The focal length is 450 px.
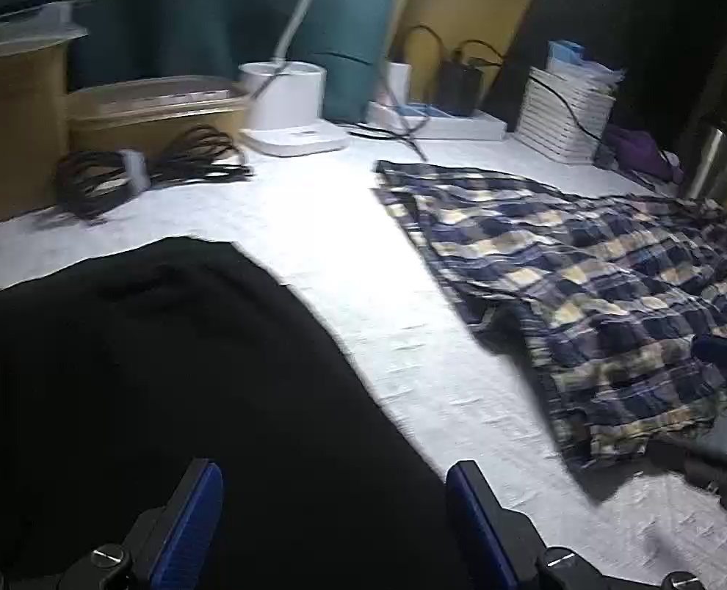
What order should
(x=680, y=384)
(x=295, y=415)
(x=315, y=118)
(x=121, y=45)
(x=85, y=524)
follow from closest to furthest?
1. (x=85, y=524)
2. (x=295, y=415)
3. (x=680, y=384)
4. (x=121, y=45)
5. (x=315, y=118)

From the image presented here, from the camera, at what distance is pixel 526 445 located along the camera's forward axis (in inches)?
7.42

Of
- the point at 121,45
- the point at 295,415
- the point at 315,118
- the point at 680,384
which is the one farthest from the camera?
the point at 315,118

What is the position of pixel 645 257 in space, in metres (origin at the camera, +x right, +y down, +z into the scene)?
(0.243, -0.040, 0.335)

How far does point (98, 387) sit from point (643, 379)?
0.882ft

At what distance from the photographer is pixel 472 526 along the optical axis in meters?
0.088

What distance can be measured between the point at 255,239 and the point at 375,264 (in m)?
0.075

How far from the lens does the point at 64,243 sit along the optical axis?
0.769ft

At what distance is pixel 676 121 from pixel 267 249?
37.52 inches

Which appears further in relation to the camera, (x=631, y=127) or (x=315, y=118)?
(x=631, y=127)

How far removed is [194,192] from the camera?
1.007 feet

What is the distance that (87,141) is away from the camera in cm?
27.3

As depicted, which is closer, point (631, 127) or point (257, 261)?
point (257, 261)

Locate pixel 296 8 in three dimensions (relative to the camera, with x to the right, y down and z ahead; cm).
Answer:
(-5.8, -27.8, 36.6)

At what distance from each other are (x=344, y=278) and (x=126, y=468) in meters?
0.161

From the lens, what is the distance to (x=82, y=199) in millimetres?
254

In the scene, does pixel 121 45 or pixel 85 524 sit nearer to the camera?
pixel 85 524

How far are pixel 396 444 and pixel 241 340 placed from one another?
77 mm

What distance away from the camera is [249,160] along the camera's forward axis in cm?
37.1

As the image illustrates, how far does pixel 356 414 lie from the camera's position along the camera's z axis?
6.87 inches

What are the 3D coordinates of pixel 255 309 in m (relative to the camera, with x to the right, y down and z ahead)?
(-0.048, 0.006, 0.197)

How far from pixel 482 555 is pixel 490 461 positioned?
10.4 cm

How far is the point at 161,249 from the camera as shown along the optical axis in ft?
0.702
